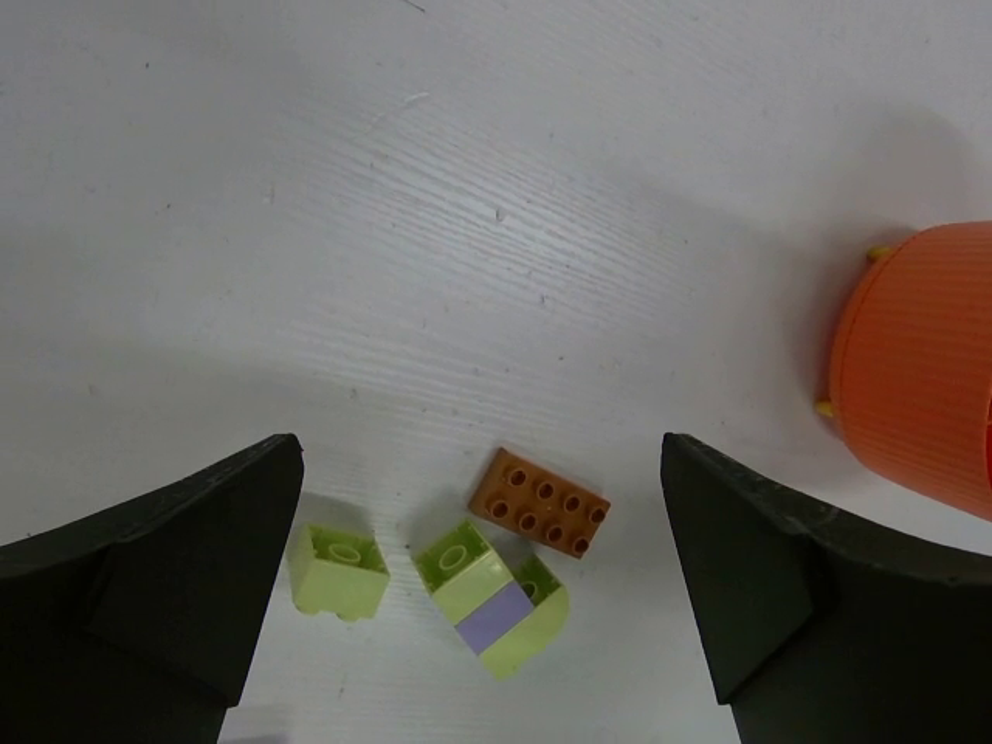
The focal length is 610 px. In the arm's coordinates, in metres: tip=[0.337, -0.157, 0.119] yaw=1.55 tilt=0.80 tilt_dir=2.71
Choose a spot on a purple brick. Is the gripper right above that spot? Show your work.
Purple brick: at (507, 605)
Where the gripper would land: (385, 378)
Gap right in the picture ≈ 0.042 m
Gap up in the picture ≈ -0.095 m
Picture right, in the arm's axes = (cos(yaw), sin(yaw)) = (cos(1.55), sin(1.55)) = (0.021, 1.000)
Picture up, in the arm's axes = (-sin(yaw), cos(yaw)) = (-1.000, 0.021)
Move = gap right × picture right + gap up × picture up = 0.042 × (0.021, 1.000) + (-0.095) × (-1.000, 0.021) = (0.096, 0.040) m
Target = tip + move = (0.337, -0.157) + (0.096, 0.040) = (0.433, -0.117) m
Length of the move = √(0.096² + 0.040²) = 0.104 m
Lined up (within 0.02 m)? 0.104 ≥ 0.02, so no
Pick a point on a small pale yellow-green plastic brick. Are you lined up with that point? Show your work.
Small pale yellow-green plastic brick: at (338, 574)
Where the gripper would land: (385, 378)
Gap right in the picture ≈ -0.027 m
Gap up in the picture ≈ -0.068 m
Picture right, in the arm's axes = (cos(yaw), sin(yaw)) = (cos(1.55), sin(1.55)) = (0.021, 1.000)
Picture up, in the arm's axes = (-sin(yaw), cos(yaw)) = (-1.000, 0.021)
Move = gap right × picture right + gap up × picture up = -0.027 × (0.021, 1.000) + (-0.068) × (-1.000, 0.021) = (0.067, -0.028) m
Target = tip + move = (0.337, -0.157) + (0.067, -0.028) = (0.404, -0.185) m
Length of the move = √(0.067² + (-0.028)²) = 0.073 m
Lined up (within 0.02 m)? 0.073 ≥ 0.02, so no
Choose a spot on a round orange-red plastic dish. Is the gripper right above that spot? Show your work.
Round orange-red plastic dish: at (910, 357)
Where the gripper would land: (385, 378)
Gap right in the picture ≈ 0.231 m
Gap up in the picture ≈ 0.003 m
Picture right, in the arm's axes = (cos(yaw), sin(yaw)) = (cos(1.55), sin(1.55)) = (0.021, 1.000)
Picture up, in the arm's axes = (-sin(yaw), cos(yaw)) = (-1.000, 0.021)
Move = gap right × picture right + gap up × picture up = 0.231 × (0.021, 1.000) + 0.003 × (-1.000, 0.021) = (0.002, 0.231) m
Target = tip + move = (0.337, -0.157) + (0.002, 0.231) = (0.339, 0.074) m
Length of the move = √(0.002² + 0.231²) = 0.231 m
Lined up (within 0.02 m)? 0.231 ≥ 0.02, so no
